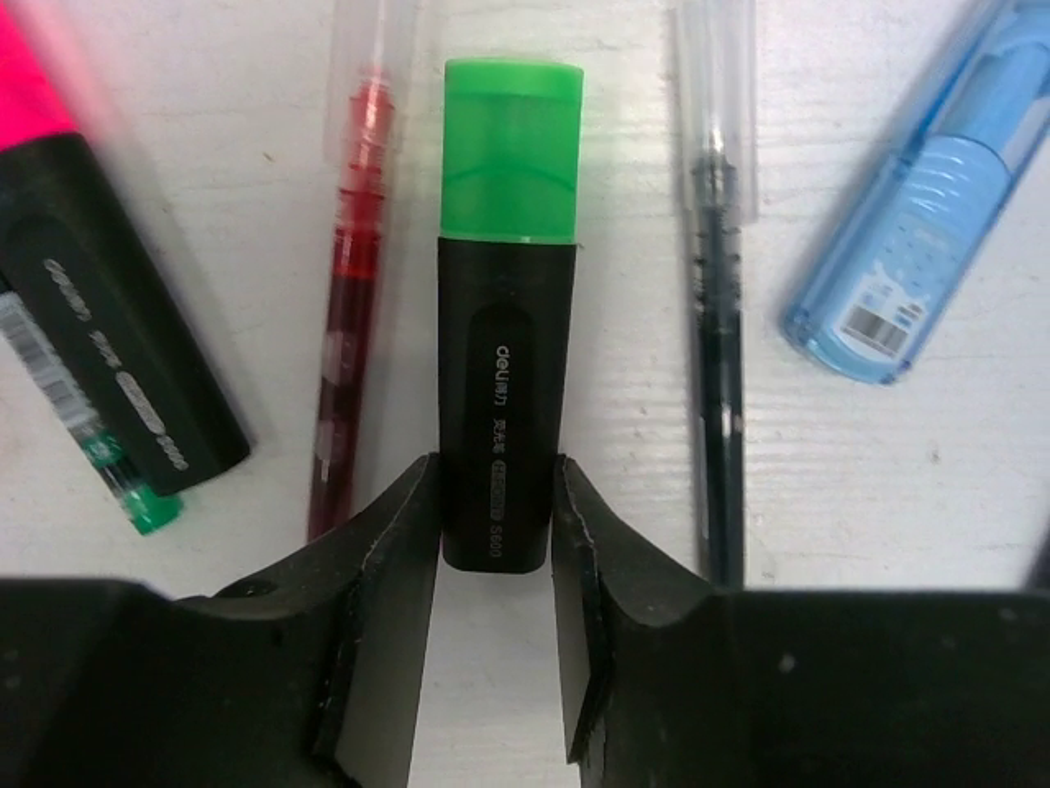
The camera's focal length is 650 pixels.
Measured in 3D, the distance from the green cap located at (x=512, y=110) to the pink highlighter located at (x=77, y=266) is 8.9 cm.
The red pen located at (x=373, y=36) and the blue pen located at (x=873, y=299) sit about 11.2 cm from each other.
Measured from the camera, the green cap located at (x=512, y=110) is 11.4 cm away.
The green cap located at (x=512, y=110) is roughly 2.5 cm across.
The distance between the lens and the red pen located at (x=373, y=36) is 12.6 cm.
